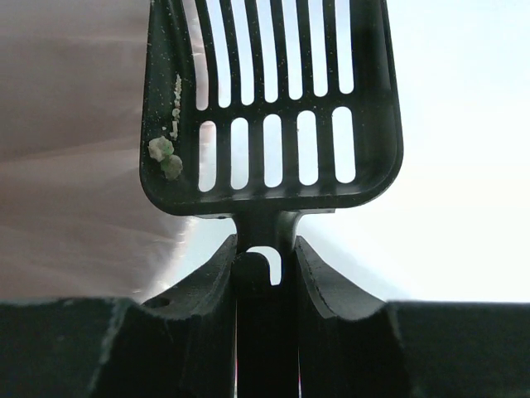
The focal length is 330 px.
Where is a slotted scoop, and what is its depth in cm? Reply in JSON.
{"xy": [266, 213], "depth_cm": 12.0}
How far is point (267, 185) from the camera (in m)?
0.13
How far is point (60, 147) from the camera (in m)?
0.17
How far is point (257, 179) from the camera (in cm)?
13.6
